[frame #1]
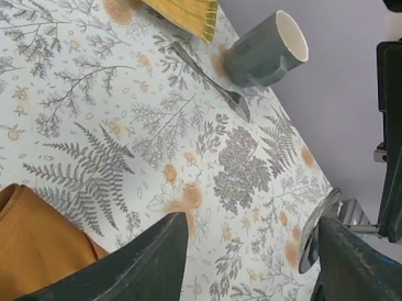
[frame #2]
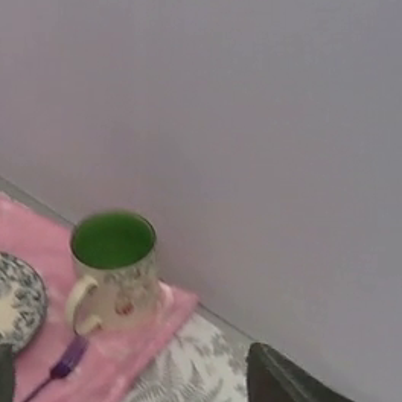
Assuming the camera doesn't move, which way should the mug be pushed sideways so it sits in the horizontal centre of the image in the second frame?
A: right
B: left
A: right
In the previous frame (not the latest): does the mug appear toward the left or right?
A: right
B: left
A: right
